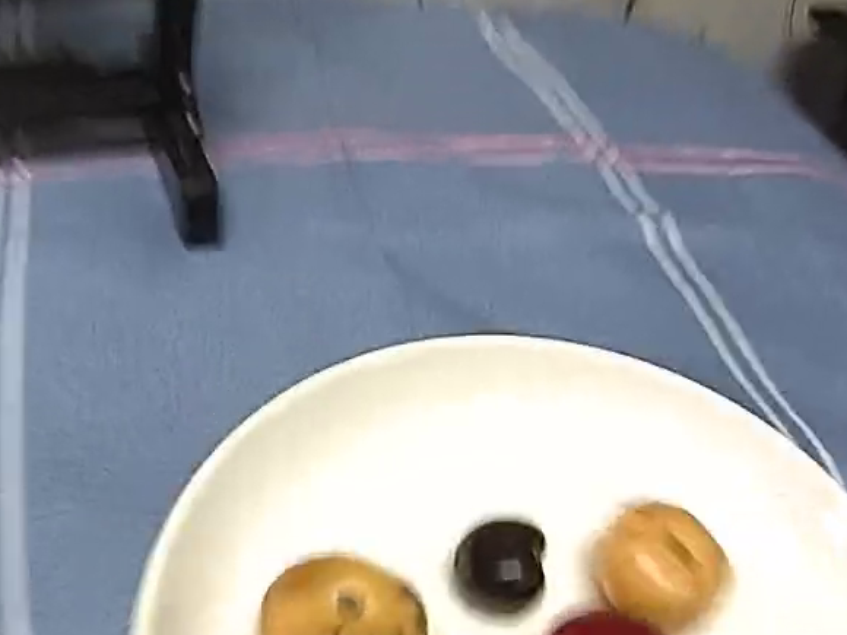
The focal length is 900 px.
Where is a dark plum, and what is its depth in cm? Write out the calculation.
Pixel: (498, 567)
Edges: (499, 518), (499, 615)
Apparent size = 615 − 518 = 97 px
Actual size ≈ 2.9 cm
Depth = focal length × actual size ÷ apparent size = 900 × 2.9 ÷ 97 = 26.9 cm
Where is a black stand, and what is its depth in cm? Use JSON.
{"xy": [183, 28], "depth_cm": 37.7}
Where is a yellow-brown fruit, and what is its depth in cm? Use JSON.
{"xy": [345, 632], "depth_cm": 22.6}
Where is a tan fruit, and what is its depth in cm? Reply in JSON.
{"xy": [663, 564], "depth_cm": 26.0}
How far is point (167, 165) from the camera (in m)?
0.406
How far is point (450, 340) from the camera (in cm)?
31.2
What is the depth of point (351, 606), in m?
0.231
